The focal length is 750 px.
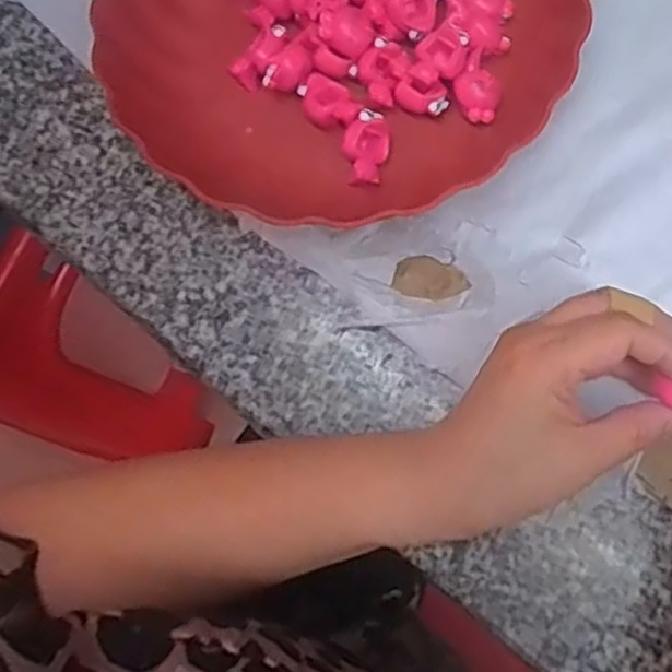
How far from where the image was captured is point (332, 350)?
1.257 ft

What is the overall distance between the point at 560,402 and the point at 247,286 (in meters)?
0.18

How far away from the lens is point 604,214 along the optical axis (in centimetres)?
35.4

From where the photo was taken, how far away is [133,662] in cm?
27.5

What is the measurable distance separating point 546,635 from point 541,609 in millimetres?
10

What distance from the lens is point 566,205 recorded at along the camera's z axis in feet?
1.17

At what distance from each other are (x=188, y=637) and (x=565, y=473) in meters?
0.14

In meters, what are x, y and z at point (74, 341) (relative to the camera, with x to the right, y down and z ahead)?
(-0.272, -0.008, 0.908)

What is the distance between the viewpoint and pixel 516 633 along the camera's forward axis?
0.35 meters

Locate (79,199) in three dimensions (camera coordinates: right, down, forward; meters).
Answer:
(-0.131, -0.077, 0.423)

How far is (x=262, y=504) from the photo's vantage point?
342 mm

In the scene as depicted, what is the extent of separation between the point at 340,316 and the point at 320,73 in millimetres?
126

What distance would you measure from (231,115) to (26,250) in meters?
0.39

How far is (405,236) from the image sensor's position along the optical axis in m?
0.37

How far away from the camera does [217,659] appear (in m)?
0.28

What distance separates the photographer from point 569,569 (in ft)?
1.15

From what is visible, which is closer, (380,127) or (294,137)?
(380,127)

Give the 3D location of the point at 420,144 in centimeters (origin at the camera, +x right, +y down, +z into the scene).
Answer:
(4.5, -10.1, 37.8)

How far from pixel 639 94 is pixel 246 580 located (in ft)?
0.96
